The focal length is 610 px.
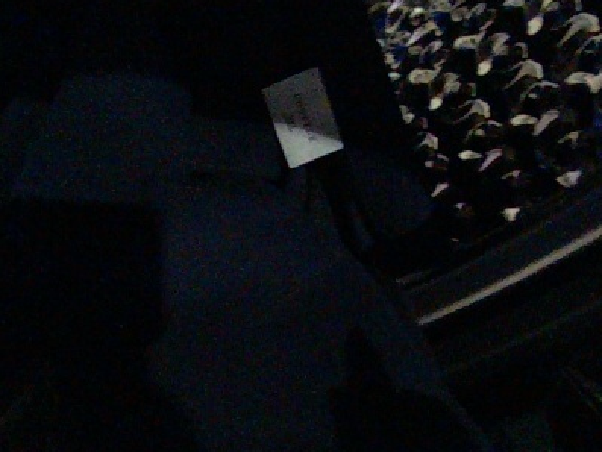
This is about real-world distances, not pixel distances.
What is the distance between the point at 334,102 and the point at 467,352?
135 millimetres

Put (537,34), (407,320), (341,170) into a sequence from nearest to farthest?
(407,320) → (341,170) → (537,34)

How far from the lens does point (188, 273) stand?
16.9cm

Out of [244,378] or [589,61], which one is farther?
[589,61]

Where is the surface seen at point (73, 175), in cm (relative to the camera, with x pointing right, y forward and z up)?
(-7.3, 18.9, 1.6)

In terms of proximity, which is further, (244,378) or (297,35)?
(297,35)

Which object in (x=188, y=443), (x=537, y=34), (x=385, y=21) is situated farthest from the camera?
(x=385, y=21)

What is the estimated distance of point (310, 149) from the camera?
0.924ft

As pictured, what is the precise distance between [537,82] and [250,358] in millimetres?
257

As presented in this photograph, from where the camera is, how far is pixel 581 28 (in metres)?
0.34

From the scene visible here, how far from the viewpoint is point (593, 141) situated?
1.038 feet

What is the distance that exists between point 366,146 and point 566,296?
116 millimetres

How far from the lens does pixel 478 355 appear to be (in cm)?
19.3

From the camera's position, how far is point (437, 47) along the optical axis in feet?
1.32

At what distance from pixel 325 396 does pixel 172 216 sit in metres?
0.07

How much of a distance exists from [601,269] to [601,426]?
0.354 feet

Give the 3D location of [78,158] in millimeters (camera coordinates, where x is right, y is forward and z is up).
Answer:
(-74, 195, 22)

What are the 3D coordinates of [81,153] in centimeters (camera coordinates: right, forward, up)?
(-7.3, 19.7, 2.4)

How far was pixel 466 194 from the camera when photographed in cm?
34.5

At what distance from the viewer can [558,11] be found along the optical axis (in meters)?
0.35

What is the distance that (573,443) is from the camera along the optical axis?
0.10m

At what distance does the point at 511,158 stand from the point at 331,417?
23.0cm

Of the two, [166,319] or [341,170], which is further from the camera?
[341,170]
